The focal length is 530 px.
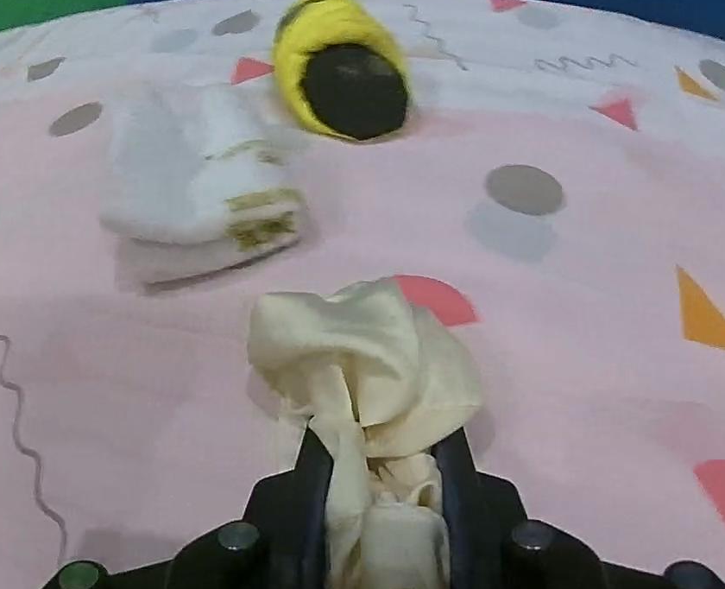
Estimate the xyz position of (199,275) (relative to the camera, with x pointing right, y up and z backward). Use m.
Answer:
(-0.052, 0.006, -0.165)

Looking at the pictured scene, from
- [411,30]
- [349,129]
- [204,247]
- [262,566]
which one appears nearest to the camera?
[262,566]

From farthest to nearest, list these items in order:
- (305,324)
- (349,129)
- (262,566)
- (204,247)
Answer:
(349,129), (204,247), (305,324), (262,566)

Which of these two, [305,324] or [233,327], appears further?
[233,327]

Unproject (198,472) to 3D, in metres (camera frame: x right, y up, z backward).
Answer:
(-0.041, -0.044, -0.124)

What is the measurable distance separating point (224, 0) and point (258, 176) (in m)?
0.26

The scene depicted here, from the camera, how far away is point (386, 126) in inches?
8.26

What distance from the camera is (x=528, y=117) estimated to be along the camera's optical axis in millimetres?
224

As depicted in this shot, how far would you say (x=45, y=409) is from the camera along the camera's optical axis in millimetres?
135

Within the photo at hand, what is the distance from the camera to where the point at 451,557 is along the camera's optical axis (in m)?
0.08

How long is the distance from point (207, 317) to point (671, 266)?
0.507 ft

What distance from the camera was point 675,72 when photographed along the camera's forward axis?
25.8cm

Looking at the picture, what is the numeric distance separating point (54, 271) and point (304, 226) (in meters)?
0.09

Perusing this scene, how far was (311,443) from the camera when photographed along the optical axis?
100 mm

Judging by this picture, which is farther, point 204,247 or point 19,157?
point 19,157

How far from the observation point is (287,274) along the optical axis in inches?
6.50

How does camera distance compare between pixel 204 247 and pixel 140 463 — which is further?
pixel 204 247

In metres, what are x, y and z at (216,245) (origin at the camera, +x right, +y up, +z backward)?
(-0.044, 0.015, -0.155)

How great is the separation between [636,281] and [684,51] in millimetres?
228

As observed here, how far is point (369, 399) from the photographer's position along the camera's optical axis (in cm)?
10.4

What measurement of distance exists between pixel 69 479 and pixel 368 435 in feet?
0.28

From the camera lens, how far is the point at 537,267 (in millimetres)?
164

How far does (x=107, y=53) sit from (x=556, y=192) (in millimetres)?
288
